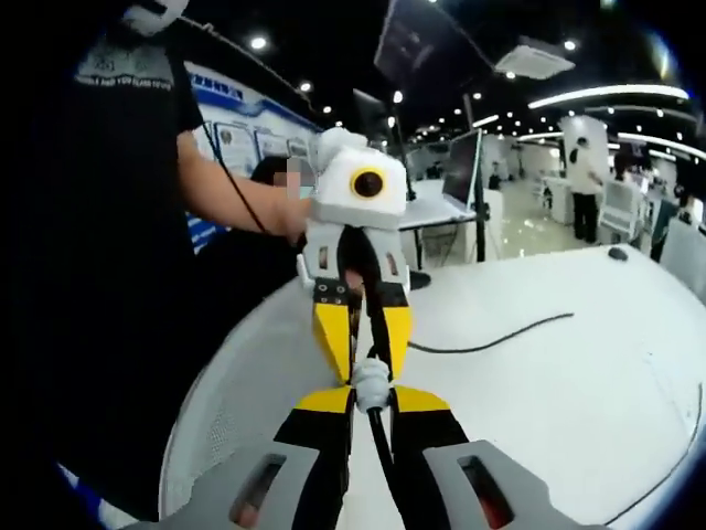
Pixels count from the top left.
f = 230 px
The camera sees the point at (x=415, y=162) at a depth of 185.3 in.
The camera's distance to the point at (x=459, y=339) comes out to 15.3 in.
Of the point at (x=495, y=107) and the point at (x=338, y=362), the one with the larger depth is the point at (x=495, y=107).
